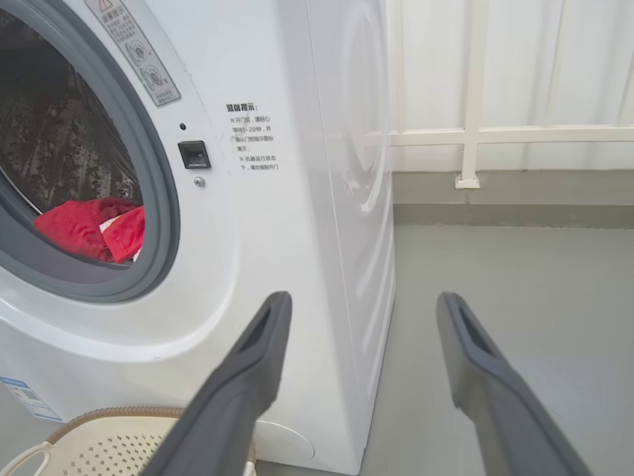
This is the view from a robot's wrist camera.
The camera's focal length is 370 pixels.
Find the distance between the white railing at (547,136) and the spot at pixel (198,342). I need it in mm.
970 millimeters.
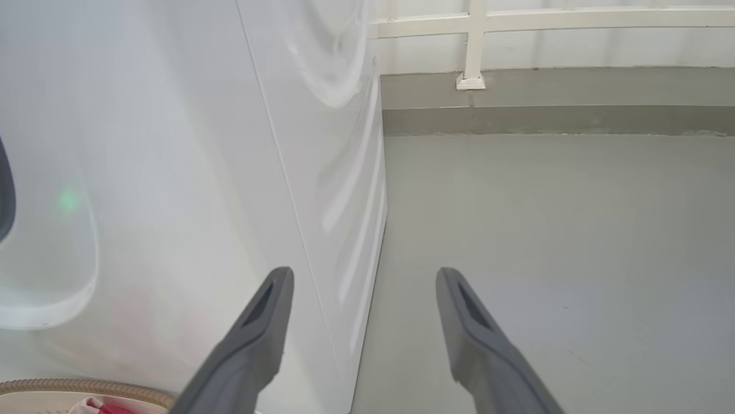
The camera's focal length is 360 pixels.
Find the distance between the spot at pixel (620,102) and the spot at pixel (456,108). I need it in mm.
354 millimeters.
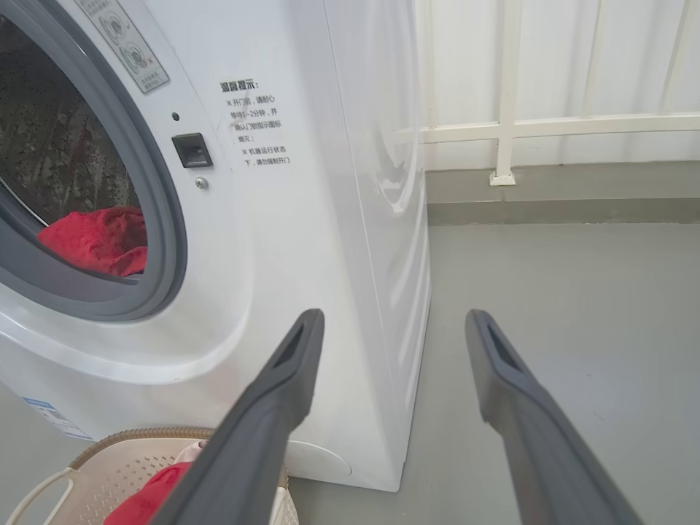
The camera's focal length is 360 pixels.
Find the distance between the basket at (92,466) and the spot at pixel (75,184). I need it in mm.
372 millimeters.
